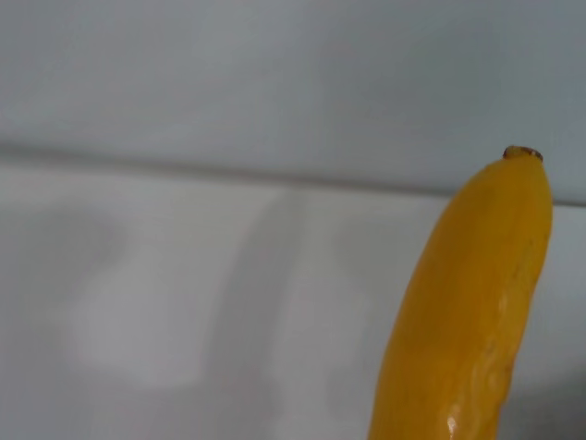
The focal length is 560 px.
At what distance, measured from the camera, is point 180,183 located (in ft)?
1.043

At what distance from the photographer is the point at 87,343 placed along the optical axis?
0.913ft

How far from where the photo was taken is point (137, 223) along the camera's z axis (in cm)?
30.7

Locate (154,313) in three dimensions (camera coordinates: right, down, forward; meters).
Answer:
(-0.072, 0.049, 0.295)

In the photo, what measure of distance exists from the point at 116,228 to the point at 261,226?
0.079 meters

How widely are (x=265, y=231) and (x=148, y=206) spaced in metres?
0.067

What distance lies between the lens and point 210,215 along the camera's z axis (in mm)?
317

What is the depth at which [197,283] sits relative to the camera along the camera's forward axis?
305 mm

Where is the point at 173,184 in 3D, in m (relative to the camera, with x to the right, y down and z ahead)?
(-0.068, -0.020, 0.317)

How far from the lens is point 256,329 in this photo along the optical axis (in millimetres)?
306

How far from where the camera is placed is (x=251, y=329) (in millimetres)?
305

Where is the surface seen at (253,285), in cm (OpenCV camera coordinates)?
(-2.2, 3.6, 31.2)

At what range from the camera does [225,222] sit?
0.319 m

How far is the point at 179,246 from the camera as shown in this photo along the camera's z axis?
0.309 m
